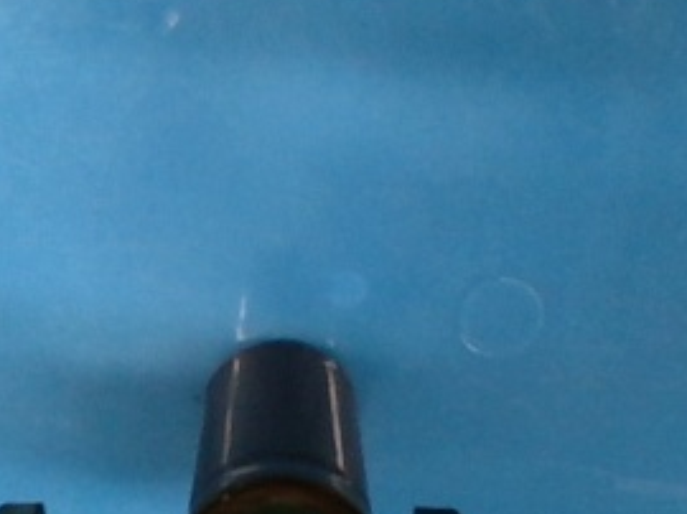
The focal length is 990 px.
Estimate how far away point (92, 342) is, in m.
0.188
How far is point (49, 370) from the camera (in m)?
0.190
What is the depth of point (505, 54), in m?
0.170
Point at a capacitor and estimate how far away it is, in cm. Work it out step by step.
Position in the image: (281, 487)
Edge pixels: (189, 503), (365, 475)
Apparent span = √((365 − 189)² + (503 − 475)²) = 178 px
Real span ≈ 2.8 cm
Distance = focal length × real span ÷ apparent span = 990 × 2.8 ÷ 178 = 15.6 cm
